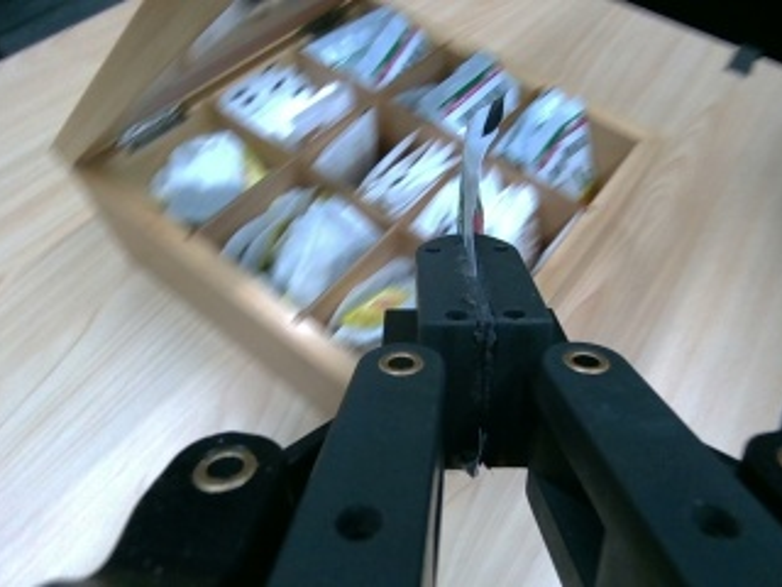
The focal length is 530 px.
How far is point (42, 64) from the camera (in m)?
0.416
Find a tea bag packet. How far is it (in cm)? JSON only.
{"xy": [546, 143], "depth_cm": 29.8}
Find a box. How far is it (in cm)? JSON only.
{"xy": [164, 42], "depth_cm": 20.1}
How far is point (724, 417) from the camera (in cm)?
29.6
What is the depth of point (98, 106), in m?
0.234
